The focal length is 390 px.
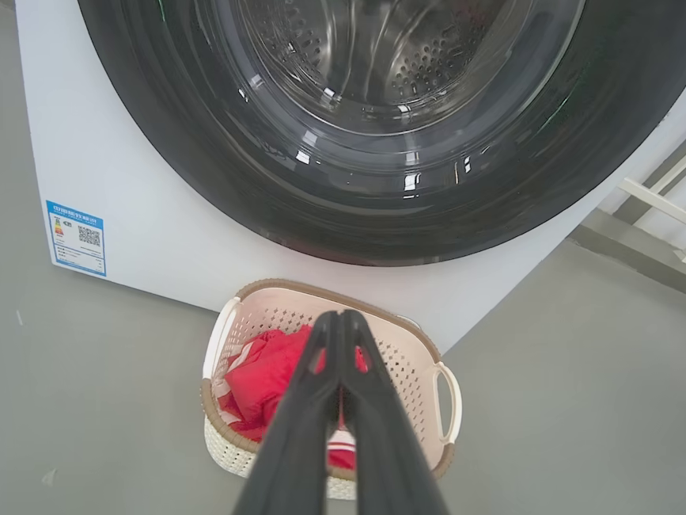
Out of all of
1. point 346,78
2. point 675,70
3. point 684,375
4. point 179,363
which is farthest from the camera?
point 684,375

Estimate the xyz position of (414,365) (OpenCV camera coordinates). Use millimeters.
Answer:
(109, 162, 567)

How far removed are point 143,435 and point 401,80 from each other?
0.514m

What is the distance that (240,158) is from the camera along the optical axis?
389 mm

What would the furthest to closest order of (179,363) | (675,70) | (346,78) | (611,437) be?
(611,437)
(179,363)
(346,78)
(675,70)

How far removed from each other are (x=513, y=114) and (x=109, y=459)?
0.583 metres

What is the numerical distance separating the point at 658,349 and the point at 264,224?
130.0cm

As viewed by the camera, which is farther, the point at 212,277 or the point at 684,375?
the point at 684,375

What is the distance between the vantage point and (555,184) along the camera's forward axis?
1.245ft

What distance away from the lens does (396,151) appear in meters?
0.434

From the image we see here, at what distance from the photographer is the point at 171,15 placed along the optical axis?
1.053ft

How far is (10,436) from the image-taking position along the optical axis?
41.1 centimetres

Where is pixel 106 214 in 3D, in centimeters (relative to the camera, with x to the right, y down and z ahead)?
(-30.3, -5.6, 49.1)

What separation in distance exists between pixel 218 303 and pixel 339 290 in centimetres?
19.2

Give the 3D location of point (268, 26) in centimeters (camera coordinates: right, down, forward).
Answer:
(-7.0, -22.0, 37.5)

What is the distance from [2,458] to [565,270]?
142.8cm

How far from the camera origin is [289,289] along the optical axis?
0.537m

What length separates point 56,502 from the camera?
383 mm

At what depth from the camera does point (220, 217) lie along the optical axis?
48.2cm

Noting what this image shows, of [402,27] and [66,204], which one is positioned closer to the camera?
[402,27]

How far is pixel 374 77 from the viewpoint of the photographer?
39.6 centimetres

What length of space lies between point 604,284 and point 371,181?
1.256 meters

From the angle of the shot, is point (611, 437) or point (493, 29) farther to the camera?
point (611, 437)
